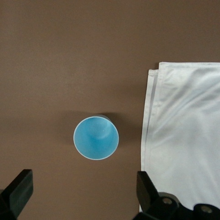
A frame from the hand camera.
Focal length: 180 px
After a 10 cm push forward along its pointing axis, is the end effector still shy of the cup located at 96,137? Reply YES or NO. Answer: YES
